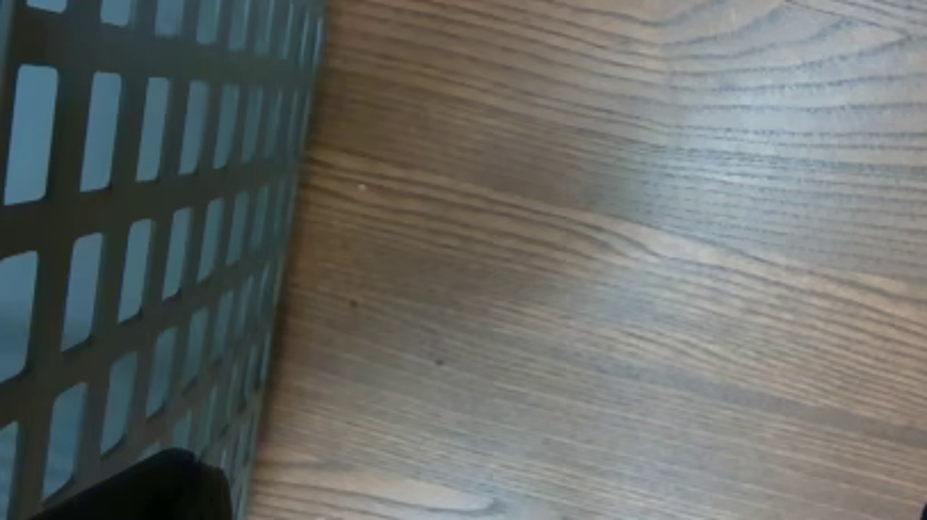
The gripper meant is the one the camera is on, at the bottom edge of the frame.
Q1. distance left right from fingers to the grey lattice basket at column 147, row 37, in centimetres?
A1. 9.7 cm left.

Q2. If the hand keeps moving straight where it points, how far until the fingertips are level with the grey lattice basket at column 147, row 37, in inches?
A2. 4.0 in.

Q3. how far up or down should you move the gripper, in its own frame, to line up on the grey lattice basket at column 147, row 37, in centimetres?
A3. 3.9 cm up.

